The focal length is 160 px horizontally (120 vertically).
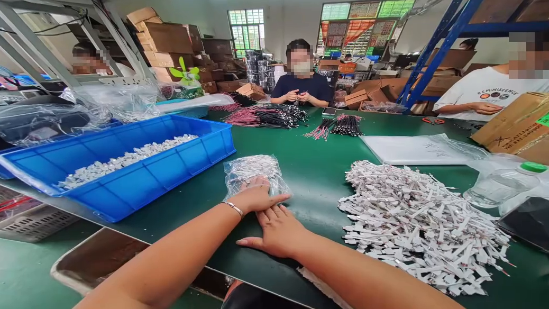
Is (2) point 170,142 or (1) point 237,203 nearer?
(1) point 237,203

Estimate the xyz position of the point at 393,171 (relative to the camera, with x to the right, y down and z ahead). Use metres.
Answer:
(0.295, 0.055, 0.388)

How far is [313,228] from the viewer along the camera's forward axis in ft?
2.184

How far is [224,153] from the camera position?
1.905 feet

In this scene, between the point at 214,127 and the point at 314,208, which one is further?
the point at 314,208

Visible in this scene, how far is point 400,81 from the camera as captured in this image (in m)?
3.749

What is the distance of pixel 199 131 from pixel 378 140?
0.718 m

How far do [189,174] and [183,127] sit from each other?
30.3 centimetres

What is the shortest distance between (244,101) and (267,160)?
0.884 meters

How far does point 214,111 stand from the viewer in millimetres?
1121

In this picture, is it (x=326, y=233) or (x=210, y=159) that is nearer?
(x=210, y=159)

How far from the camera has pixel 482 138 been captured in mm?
643

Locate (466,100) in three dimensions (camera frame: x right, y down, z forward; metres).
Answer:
(1.150, -0.430, 0.939)

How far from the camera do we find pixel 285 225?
30.0 cm

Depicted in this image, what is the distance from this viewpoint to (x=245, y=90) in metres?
2.685

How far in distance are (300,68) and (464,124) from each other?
1.041 metres

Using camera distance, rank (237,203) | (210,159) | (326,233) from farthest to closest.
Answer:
(326,233)
(210,159)
(237,203)

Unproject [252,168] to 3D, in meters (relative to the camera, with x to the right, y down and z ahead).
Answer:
(-0.063, 0.057, 0.487)

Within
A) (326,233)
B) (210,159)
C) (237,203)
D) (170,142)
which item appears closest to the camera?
(237,203)

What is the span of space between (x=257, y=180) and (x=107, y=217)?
1.066ft

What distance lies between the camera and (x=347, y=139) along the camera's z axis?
71.9cm

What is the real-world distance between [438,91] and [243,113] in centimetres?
208.8

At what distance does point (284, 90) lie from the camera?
123.6cm
